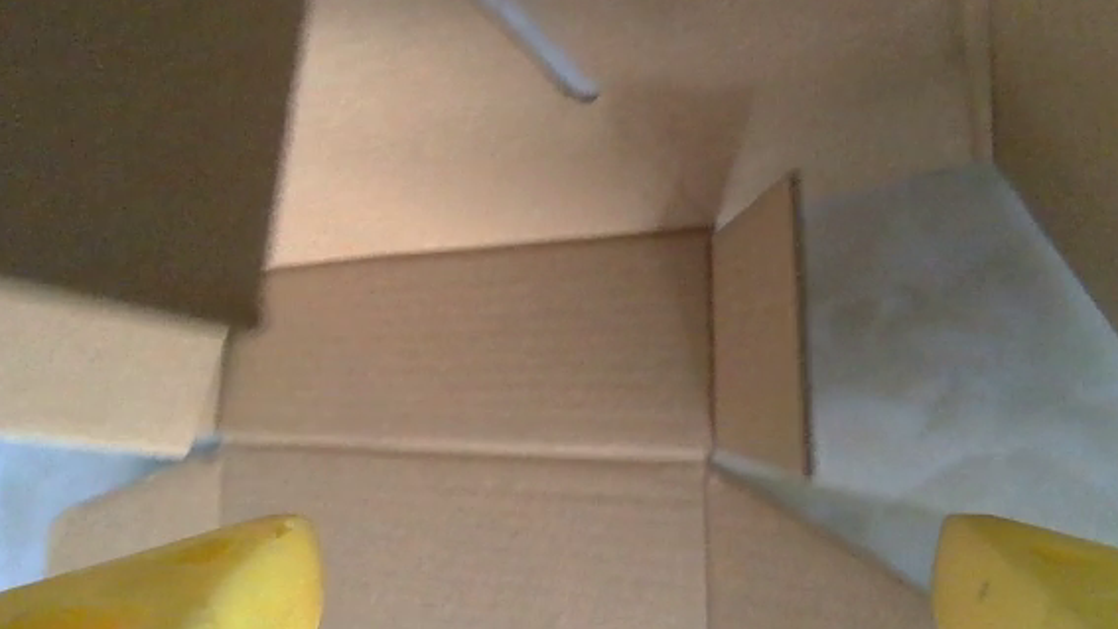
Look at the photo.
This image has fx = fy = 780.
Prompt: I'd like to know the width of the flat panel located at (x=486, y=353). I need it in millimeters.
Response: Something like 48 mm.

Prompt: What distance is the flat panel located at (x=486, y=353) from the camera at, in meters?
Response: 0.185 m or so.

